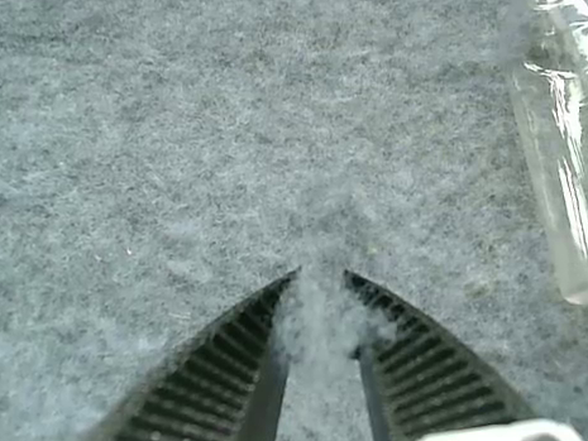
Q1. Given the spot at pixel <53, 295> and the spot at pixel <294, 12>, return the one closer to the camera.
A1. the spot at pixel <53, 295>

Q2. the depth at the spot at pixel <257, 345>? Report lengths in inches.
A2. approx. 4.3 inches

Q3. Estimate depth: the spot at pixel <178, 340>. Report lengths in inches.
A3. approx. 6.6 inches

